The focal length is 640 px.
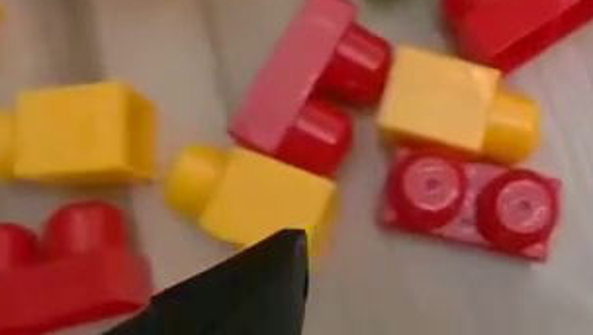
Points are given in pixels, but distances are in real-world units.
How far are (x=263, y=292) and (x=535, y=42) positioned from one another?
184mm

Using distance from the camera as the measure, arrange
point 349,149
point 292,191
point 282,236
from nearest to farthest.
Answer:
point 282,236, point 292,191, point 349,149

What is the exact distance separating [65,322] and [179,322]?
0.178 m

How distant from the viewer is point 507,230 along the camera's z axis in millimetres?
206

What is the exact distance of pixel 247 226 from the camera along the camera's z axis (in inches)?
8.77

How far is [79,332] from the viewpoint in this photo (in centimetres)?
24.6

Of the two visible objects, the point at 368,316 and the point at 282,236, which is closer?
the point at 282,236

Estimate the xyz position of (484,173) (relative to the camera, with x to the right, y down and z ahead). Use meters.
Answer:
(0.066, 0.002, 0.217)

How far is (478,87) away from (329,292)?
0.096 meters

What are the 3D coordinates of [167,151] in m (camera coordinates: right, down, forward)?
(-0.049, -0.006, 0.262)

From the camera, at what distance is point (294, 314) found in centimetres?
9.8

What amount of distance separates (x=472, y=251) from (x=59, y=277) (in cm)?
14.5

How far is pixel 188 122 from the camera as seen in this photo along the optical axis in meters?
0.263

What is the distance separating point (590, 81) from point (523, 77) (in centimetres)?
2.8

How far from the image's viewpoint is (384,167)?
24.9 cm

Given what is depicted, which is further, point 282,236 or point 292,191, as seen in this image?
point 292,191

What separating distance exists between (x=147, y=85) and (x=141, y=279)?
7.7 centimetres

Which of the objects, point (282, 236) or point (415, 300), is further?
point (415, 300)

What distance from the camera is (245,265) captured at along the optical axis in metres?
0.090

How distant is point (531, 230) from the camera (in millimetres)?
205

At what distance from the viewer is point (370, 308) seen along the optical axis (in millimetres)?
243

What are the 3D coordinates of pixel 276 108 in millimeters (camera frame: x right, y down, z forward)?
(-6, -21, 227)

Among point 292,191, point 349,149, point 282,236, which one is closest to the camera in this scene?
point 282,236
